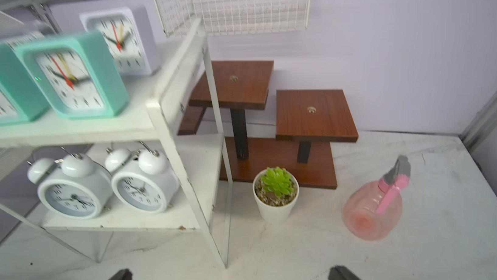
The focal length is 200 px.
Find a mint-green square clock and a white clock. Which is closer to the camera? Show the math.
Mint-green square clock: pixel (70, 65), depth: about 16.7 cm
White clock: pixel (123, 24), depth: about 20.8 cm
Depths: 16.7 < 20.8
Answer: mint-green square clock
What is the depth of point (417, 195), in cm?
46.1
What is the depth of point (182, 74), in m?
0.20
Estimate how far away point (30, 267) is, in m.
0.47
